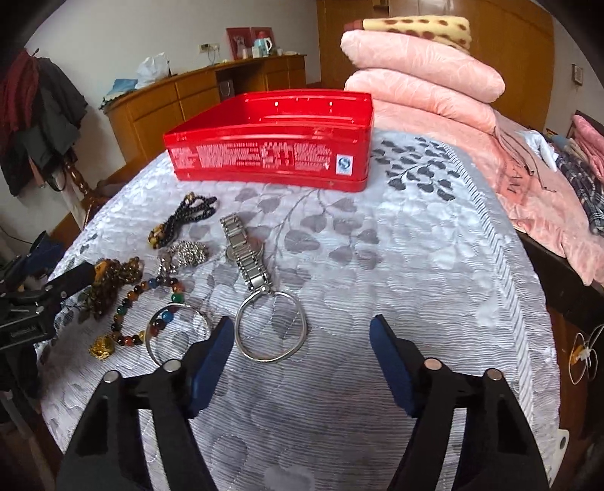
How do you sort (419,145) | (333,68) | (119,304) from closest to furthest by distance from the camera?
(119,304), (419,145), (333,68)

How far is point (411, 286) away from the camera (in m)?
0.150

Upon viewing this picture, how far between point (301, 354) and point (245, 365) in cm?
3.4

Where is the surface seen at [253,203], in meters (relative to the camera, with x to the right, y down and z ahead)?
(-0.048, -0.054, 0.222)

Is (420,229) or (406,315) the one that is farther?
(420,229)

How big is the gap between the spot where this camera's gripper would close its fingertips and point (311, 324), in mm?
11

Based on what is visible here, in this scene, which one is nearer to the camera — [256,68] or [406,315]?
[406,315]

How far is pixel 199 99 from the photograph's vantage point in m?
1.317

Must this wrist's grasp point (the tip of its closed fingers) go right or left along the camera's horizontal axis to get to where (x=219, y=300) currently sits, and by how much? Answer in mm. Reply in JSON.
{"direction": "left", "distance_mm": 58}

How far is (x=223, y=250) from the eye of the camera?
7.20 inches

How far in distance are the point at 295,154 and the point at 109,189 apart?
1.652 metres

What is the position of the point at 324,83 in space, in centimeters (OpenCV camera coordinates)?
(39.7, -304.3, 321.6)

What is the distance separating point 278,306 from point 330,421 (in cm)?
7.9

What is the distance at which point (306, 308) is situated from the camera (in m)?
0.146

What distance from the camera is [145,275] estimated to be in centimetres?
17.0

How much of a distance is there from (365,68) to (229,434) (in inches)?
42.73

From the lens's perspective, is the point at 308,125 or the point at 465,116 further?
the point at 465,116

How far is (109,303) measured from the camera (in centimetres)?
15.0

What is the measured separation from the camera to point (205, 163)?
9.44 inches

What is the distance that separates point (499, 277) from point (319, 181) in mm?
195

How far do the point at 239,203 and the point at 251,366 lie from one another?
0.159m

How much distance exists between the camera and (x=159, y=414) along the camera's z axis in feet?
0.151

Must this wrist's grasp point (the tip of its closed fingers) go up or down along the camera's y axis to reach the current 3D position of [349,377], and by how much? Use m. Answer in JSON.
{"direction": "down", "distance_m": 0.030}

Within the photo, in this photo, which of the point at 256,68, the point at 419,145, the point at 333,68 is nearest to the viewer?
the point at 419,145

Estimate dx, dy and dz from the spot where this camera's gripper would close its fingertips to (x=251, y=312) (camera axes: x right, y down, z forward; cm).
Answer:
(-3.3, -0.1, 1.7)

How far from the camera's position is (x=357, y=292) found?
15.0cm

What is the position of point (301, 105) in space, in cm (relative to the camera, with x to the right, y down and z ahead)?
(-0.1, -27.6, 35.8)
